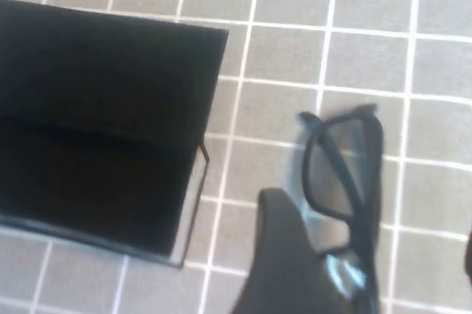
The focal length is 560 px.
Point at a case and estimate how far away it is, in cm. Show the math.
Location: (69, 117)
Endpoints: (42, 233), (94, 13)
Span in the image = sqrt((94 - 42)**2 + (233 - 13)**2) = 226 px
Actual span ~ 13.1 cm
Distance = focal length * actual span / span in the image = 560 * 13.1 / 226 = 32.5 cm
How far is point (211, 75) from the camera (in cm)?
30.9
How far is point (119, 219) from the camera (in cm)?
29.6
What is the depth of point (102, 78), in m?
0.32
